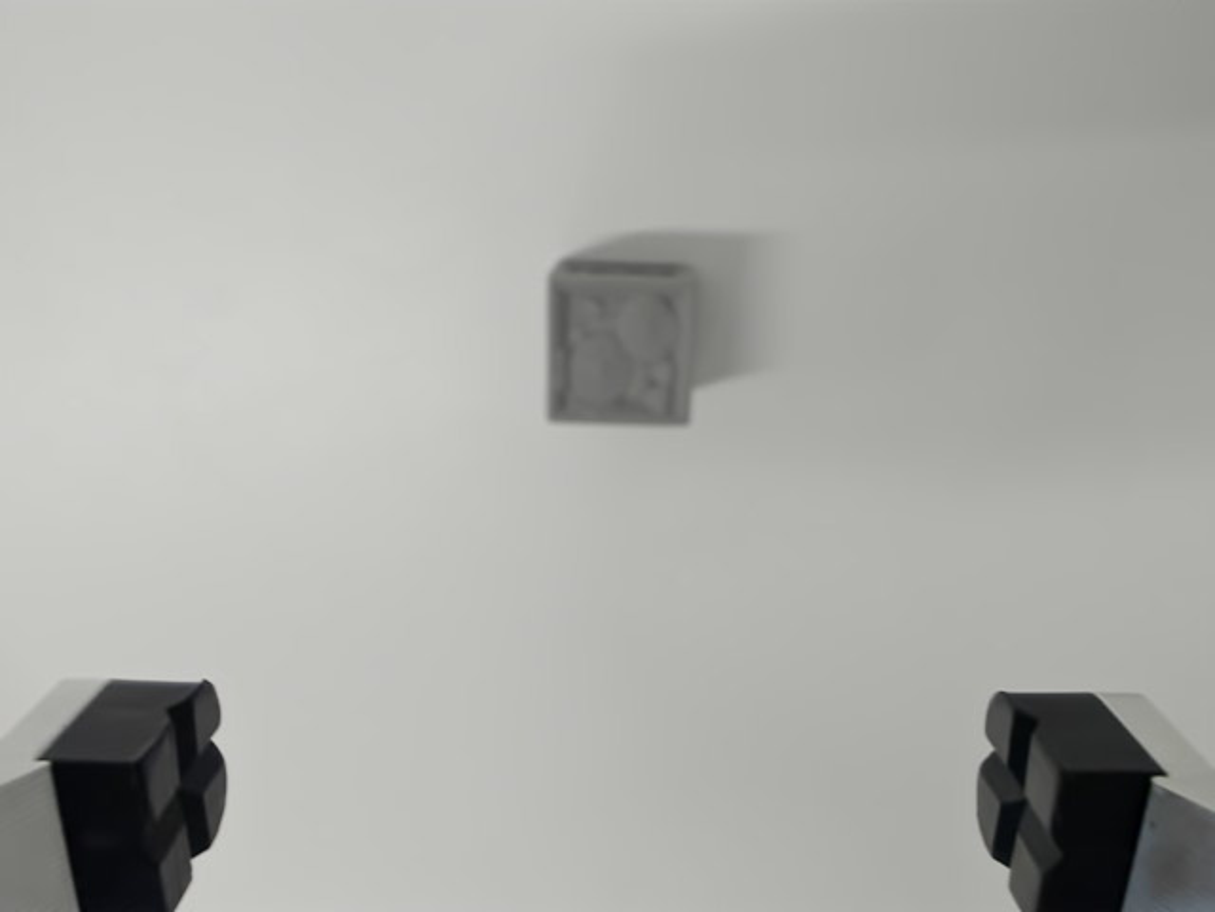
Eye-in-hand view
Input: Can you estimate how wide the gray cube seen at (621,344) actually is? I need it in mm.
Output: 52 mm.
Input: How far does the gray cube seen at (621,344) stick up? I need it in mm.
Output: 52 mm.
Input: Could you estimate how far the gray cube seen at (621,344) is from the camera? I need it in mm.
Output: 351 mm.
